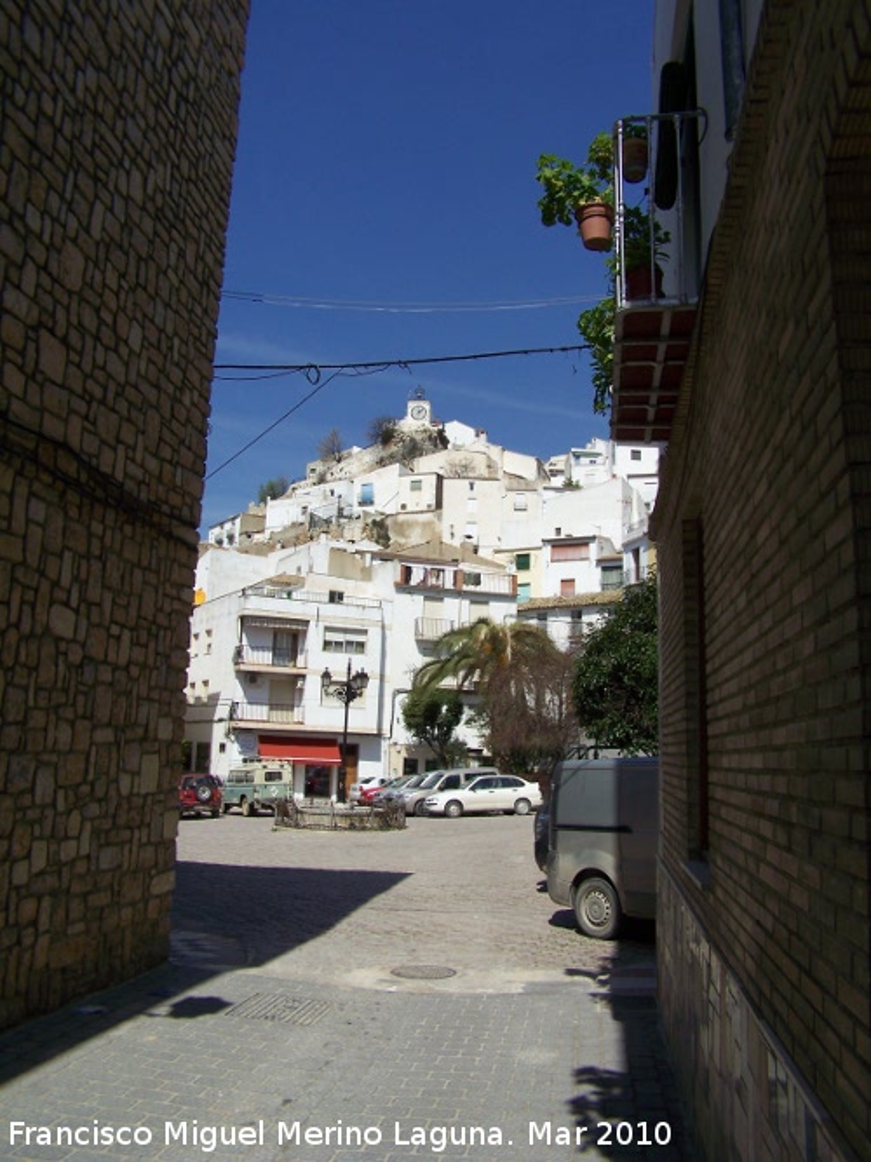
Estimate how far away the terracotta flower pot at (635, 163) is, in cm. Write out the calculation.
Endpoints: (635, 137), (635, 184)
Actual size ≈ 34.3 cm
Size in the image = 184 - 137 = 47 px
Focal length ≈ 970 px
Distance from the camera = focal length · actual size / size in the image = 970 · 34.3 / 47 = 707.9 cm
